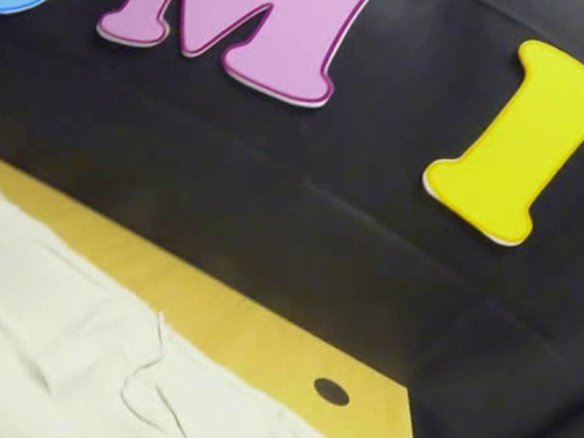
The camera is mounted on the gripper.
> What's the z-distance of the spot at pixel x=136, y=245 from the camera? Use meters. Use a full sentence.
The spot at pixel x=136, y=245 lies at roughly 0.661 meters from the camera.
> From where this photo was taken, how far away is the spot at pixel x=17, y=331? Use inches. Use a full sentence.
Along the camera's viewing axis, the spot at pixel x=17, y=331 is 12.9 inches out.
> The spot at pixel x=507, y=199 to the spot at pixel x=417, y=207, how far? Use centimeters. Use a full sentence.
The spot at pixel x=507, y=199 and the spot at pixel x=417, y=207 are 12.6 centimeters apart.
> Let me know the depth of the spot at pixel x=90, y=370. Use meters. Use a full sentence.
The spot at pixel x=90, y=370 appears at a camera distance of 0.333 meters.
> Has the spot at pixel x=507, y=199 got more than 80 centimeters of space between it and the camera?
Nope.
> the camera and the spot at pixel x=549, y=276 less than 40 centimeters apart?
Nope.
